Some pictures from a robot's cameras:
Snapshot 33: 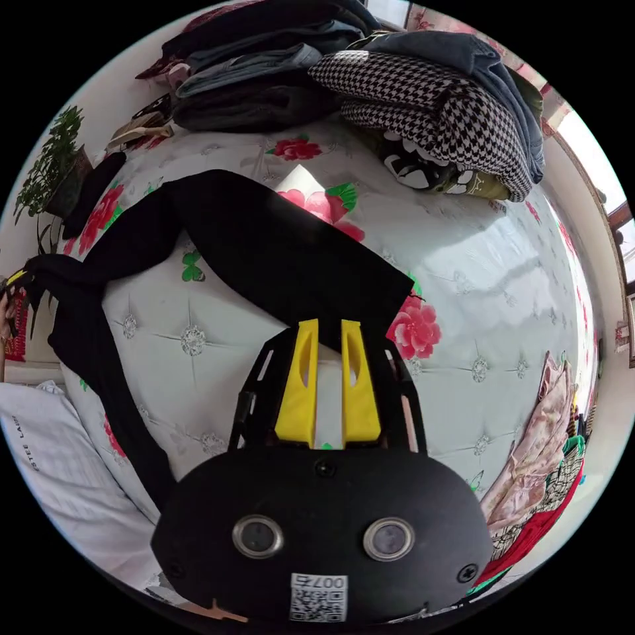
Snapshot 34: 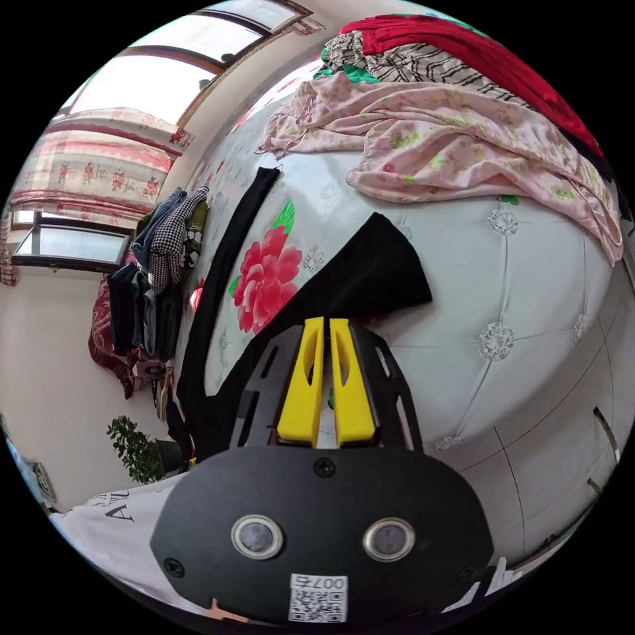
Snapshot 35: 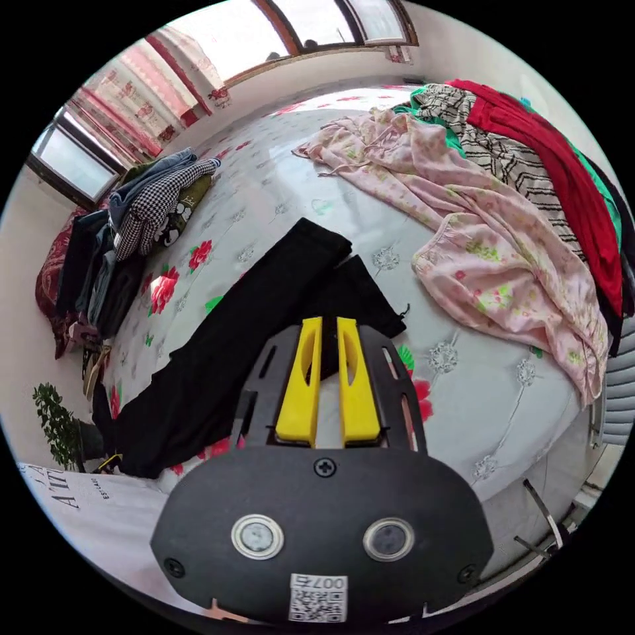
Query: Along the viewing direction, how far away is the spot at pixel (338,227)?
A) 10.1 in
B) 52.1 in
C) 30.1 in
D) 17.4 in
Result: A
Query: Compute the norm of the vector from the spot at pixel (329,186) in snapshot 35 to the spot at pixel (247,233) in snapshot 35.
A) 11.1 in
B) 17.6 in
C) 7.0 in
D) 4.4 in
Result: C
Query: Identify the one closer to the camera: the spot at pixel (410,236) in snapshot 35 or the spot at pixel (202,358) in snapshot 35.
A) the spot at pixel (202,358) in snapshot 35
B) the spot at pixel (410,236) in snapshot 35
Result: B
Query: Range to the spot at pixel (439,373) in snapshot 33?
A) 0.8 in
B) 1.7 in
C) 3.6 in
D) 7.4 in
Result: D
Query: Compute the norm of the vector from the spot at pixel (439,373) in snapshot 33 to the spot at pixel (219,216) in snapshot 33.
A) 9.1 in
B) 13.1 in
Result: B
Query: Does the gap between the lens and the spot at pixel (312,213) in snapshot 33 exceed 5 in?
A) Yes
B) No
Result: A
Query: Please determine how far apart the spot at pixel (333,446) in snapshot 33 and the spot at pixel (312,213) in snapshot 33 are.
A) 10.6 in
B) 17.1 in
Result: A
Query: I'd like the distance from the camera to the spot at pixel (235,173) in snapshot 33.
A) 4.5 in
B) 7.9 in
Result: B
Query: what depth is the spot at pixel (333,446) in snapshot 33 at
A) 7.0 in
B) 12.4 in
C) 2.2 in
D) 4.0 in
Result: A
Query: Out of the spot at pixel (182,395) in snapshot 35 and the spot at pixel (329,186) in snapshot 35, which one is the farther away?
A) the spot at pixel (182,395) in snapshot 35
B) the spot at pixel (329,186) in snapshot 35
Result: B
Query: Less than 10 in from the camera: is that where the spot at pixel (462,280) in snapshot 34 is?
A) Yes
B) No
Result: A
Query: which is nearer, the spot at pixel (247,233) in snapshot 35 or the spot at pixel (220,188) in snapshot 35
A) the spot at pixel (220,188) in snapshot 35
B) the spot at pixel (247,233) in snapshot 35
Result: B
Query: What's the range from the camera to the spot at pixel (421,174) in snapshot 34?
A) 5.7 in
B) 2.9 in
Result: A
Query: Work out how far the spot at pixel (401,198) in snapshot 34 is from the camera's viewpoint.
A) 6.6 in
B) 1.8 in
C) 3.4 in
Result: A
